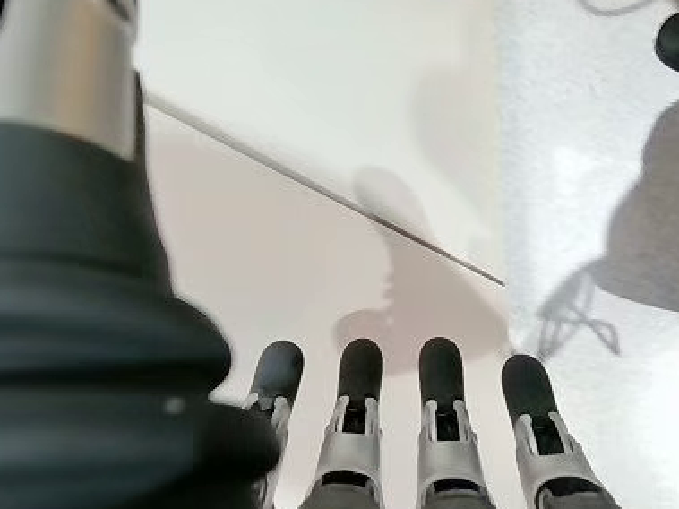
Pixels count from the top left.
- Estimate the distance from the camera to the surface at (568,4). (Unit: cm)
- roughly 66.1 centimeters
- If I'm looking through this camera, how far away is the surface at (647,40), in cm?
- roughly 62.1 centimeters
- Depth estimate for the surface at (497,425), please. (Unit: cm)
- roughly 46.9 centimeters
- Quick one: the surface at (407,447) or the surface at (239,298), which is farther out from the camera?
- the surface at (407,447)
